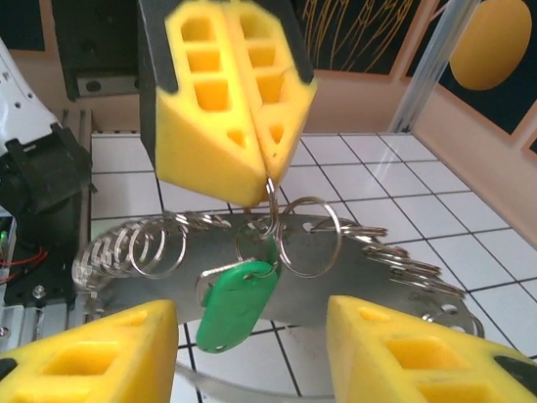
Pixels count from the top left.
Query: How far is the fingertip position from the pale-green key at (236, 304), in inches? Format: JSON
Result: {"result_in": 1.0}
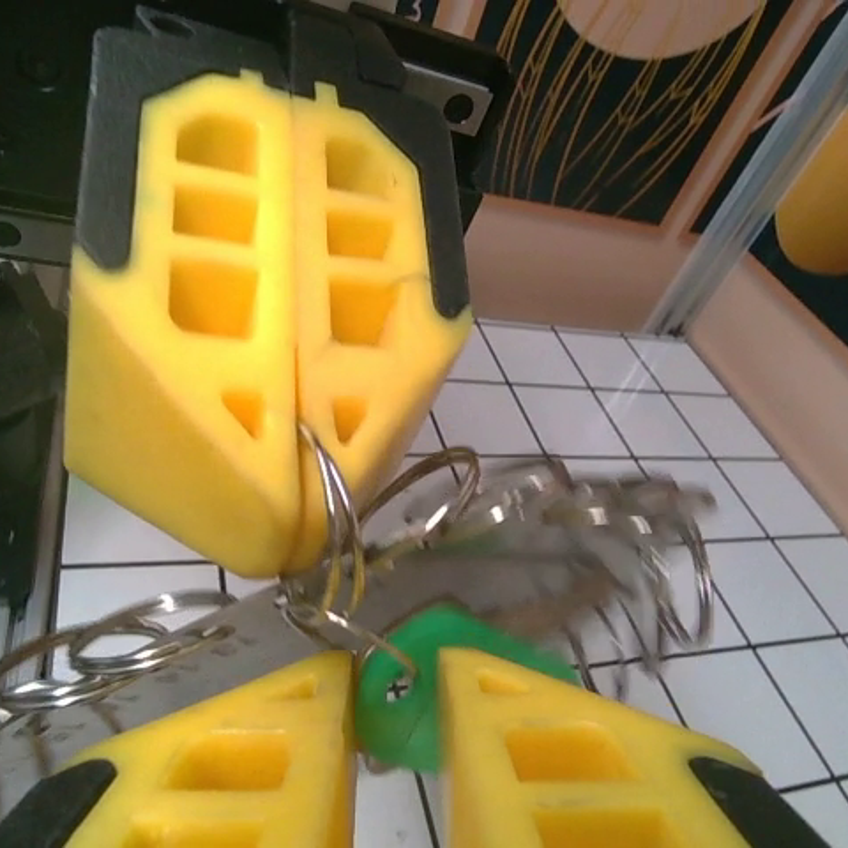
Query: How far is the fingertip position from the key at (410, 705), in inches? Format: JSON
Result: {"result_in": 0.2}
